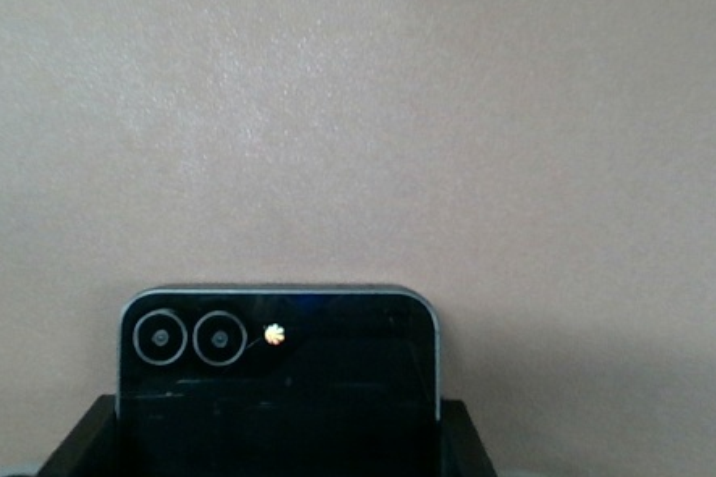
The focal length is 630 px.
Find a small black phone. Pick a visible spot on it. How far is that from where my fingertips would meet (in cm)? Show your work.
Where the fingertips would meet: at (286, 424), depth ≈ 16.4 cm
Small black phone: at (278, 408), depth ≈ 13.9 cm
Forward = object depth - fingertip depth = 13.9 - 16.4 = -2.5 cm
Right of the fingertips ≈ 0.0 cm
Down from the fingertips ≈ -1.3 cm
Straight-line distance = √(forward² + right² + down²) = √((-2.5)² + 0.0² + (-1.3)²) = 2.8 cm
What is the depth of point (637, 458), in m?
0.151
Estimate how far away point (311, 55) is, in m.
0.162
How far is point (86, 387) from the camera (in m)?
0.159
